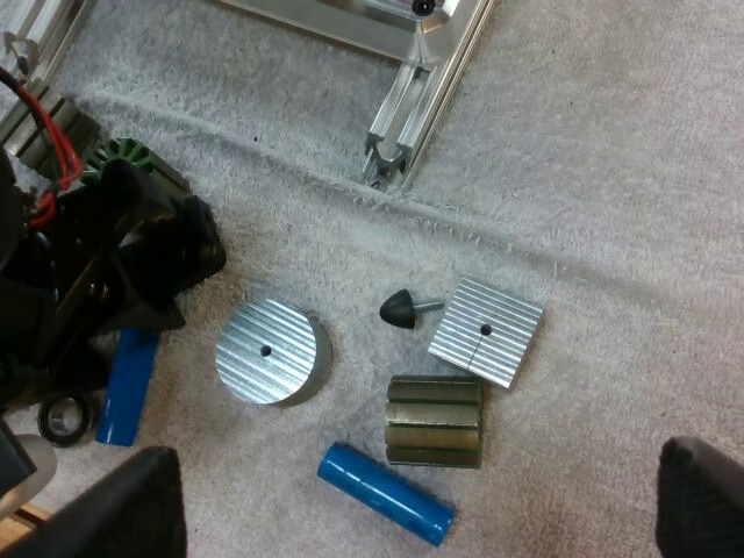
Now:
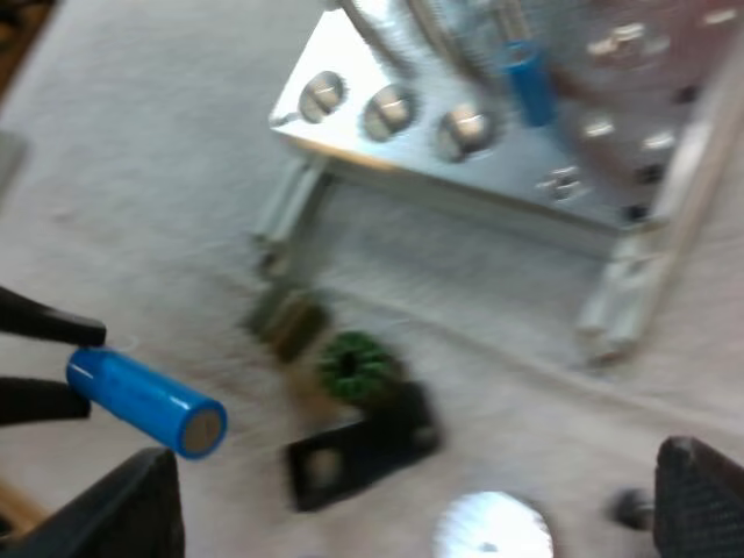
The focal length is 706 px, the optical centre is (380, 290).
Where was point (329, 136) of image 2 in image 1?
out of view
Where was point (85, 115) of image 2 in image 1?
out of view
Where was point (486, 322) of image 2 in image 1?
[273, 134]
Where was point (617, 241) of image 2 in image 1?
[401, 42]
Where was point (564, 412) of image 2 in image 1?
[347, 223]
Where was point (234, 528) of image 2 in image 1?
out of view
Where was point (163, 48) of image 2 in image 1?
out of view
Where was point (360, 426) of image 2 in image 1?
[137, 244]
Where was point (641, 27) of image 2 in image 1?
out of view
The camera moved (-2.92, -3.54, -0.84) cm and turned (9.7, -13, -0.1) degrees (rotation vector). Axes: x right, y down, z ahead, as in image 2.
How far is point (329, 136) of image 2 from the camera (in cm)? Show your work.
Same point in image 1: out of view, so can't triangulate
Depth by eye ~ 41.9 cm
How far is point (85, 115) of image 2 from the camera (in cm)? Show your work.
Same point in image 1: out of view, so can't triangulate
Depth by eye ~ 60.5 cm
